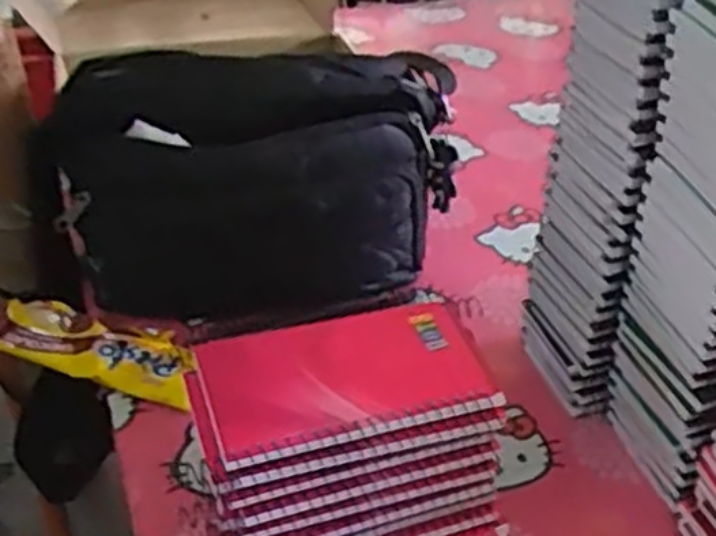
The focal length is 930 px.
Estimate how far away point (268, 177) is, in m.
0.62
